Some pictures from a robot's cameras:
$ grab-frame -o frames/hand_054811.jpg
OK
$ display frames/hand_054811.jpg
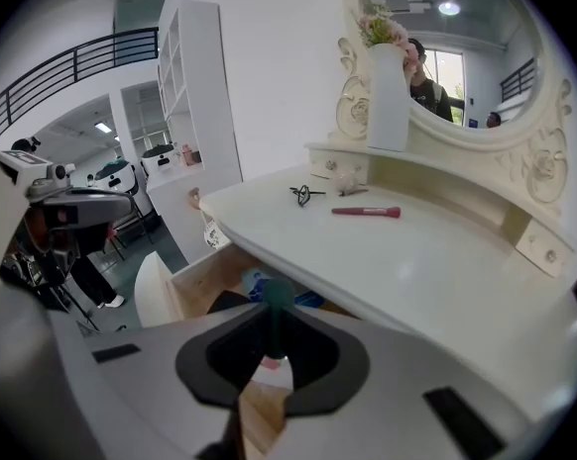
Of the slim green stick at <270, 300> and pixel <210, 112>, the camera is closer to the slim green stick at <270, 300>.
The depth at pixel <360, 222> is 21.6 centimetres.
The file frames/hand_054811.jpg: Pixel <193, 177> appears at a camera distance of 76.8 centimetres.
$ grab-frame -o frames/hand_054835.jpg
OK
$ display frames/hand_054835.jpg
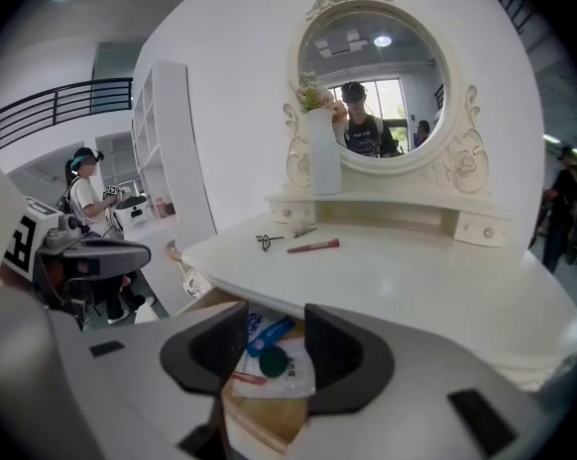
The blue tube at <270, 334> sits 26.5 centimetres from the camera.
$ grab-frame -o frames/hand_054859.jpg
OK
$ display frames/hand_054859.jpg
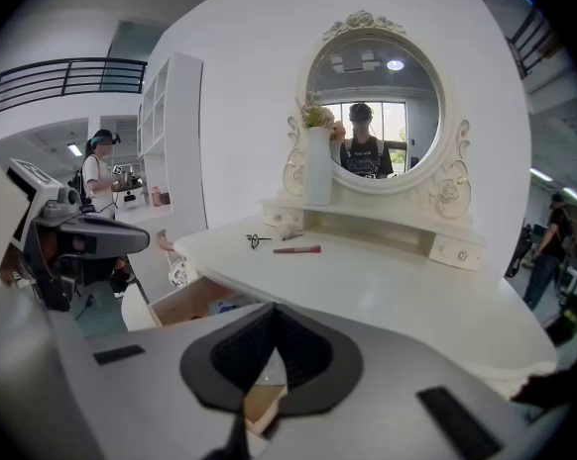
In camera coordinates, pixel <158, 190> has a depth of 104.2 centimetres.
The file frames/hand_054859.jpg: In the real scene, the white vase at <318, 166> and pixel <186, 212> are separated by 93.0 centimetres, point to point.
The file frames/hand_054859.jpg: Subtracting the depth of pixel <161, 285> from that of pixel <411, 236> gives -39.0 centimetres.
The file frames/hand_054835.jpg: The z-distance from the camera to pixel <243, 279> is 25.6 centimetres.
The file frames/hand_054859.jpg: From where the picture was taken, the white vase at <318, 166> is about 42.9 centimetres away.
